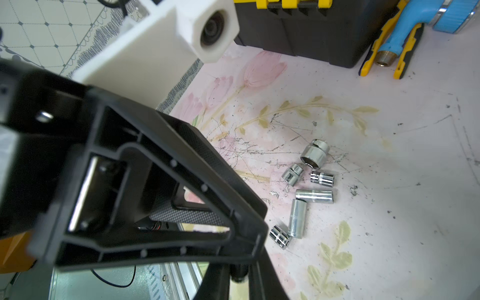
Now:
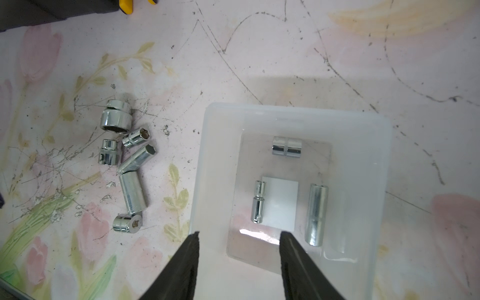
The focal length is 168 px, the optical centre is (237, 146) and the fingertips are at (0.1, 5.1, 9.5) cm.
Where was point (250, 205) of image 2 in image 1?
out of view
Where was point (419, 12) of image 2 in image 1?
out of view
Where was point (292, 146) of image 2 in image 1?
out of view
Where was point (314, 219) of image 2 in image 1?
out of view
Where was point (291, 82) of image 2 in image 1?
out of view
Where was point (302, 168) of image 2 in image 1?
out of view
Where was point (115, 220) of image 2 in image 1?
[274, 228]
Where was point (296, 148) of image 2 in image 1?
out of view
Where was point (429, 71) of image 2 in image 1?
out of view
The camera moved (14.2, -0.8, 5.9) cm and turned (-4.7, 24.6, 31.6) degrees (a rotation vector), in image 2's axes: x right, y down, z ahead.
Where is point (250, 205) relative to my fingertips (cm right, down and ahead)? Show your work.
In image 1: out of view, so can't triangulate
Depth by eye: about 17.6 cm
Right of the camera: about 1.4 cm
Down from the camera: about 5.7 cm
From the fingertips = (right, down, depth) - fingertips = (1.4, 5.7, 17.6) - (0.1, 5.1, 9.5) = (1.3, 0.6, 8.1) cm
Between the fingers? no
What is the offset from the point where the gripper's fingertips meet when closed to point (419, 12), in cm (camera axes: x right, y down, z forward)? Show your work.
In image 1: out of view, so can't triangulate
Depth by eye: about 14.7 cm
Right of the camera: about 16.0 cm
Down from the camera: about -11.0 cm
From the fingertips = (right, down, depth) - fingertips = (16.0, -11.0, 14.7) - (0.1, 5.1, 9.5) = (15.9, -16.1, 5.2) cm
Between the fingers? no
